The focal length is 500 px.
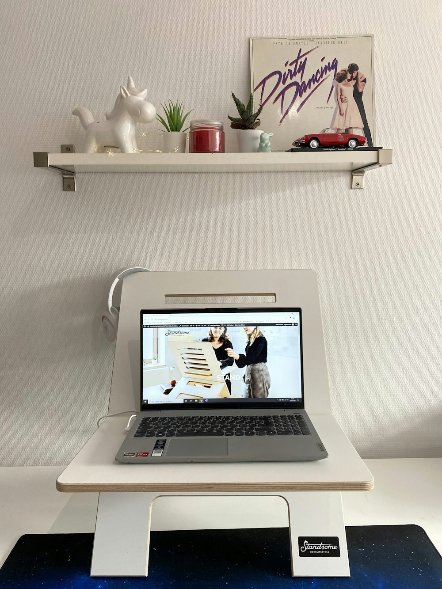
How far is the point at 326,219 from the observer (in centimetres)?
142

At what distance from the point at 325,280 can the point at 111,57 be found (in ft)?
2.79

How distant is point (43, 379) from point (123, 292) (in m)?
0.40

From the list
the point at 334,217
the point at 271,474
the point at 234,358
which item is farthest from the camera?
the point at 334,217

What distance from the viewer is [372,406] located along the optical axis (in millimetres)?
1474

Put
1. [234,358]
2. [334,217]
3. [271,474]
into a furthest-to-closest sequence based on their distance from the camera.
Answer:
[334,217] → [234,358] → [271,474]

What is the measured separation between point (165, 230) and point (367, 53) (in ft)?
2.40

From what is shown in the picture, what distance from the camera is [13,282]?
1410 mm

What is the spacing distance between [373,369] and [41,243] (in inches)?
40.1

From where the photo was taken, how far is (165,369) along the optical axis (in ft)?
3.87

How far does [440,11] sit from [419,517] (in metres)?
1.31

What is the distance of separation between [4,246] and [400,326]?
1153mm

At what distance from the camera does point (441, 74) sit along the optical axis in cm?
137

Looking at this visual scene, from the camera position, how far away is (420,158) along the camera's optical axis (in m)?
1.40

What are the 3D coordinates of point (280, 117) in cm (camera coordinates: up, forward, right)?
(48, 137, 16)

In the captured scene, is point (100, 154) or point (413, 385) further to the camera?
point (413, 385)

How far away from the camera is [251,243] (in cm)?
142

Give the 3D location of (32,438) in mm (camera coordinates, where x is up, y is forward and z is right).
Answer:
(-420, 1459, -551)

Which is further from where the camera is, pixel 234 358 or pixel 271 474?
pixel 234 358

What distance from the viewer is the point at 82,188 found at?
1.39 metres

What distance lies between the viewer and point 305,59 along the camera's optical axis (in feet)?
4.46

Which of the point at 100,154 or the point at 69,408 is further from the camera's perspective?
the point at 69,408

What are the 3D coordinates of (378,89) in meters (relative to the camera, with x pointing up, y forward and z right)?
(0.56, 1.37, 0.43)
